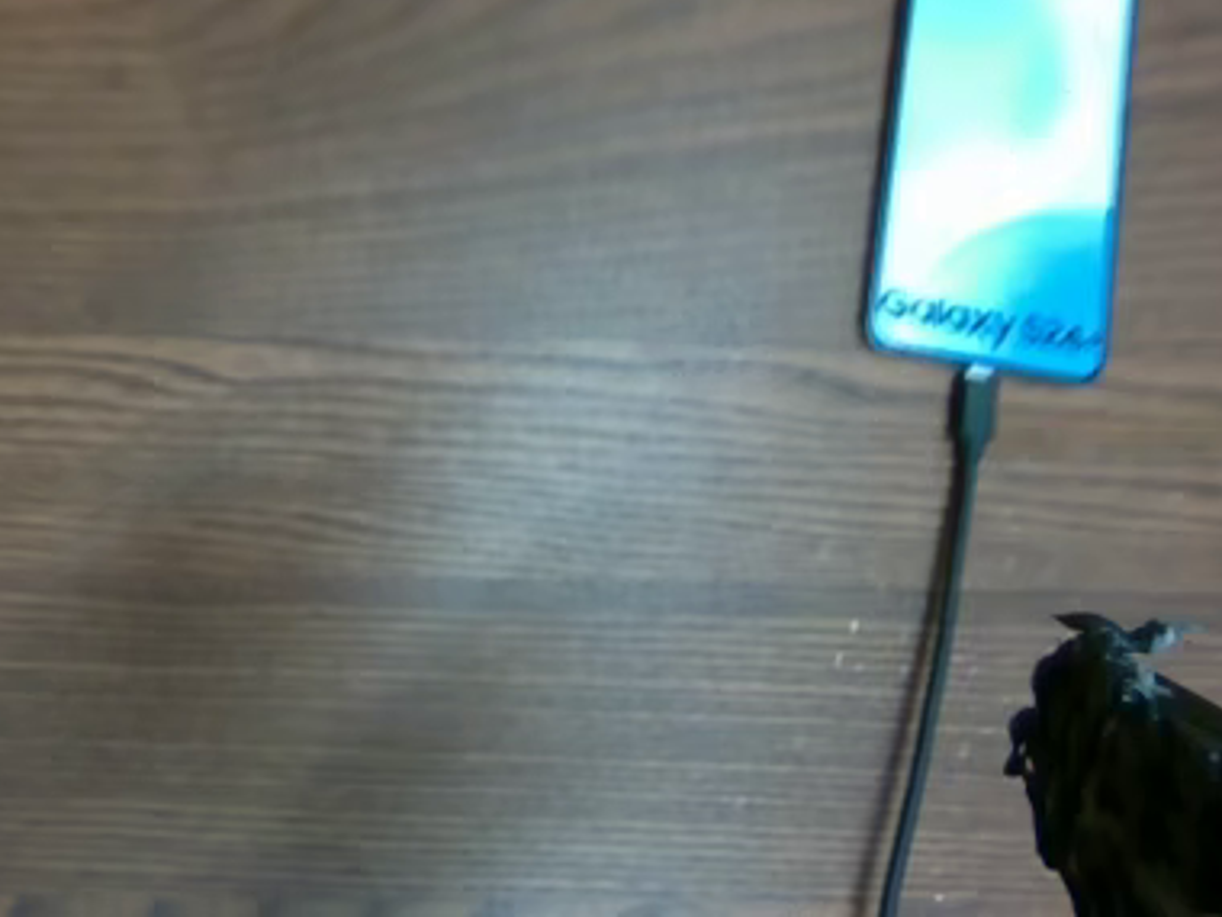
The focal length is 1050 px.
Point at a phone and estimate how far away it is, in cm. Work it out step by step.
Location: (995, 246)
Opposite edges: (889, 124), (1122, 150)
Size in the image = sqrt((1122 - 889)^2 + (150 - 124)^2) = 234 px
Actual size ≈ 7.7 cm
Distance = focal length * actual size / size in the image = 1050 * 7.7 / 234 = 34.6 cm
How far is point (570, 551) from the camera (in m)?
0.319
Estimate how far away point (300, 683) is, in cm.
31.0
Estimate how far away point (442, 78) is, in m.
0.343
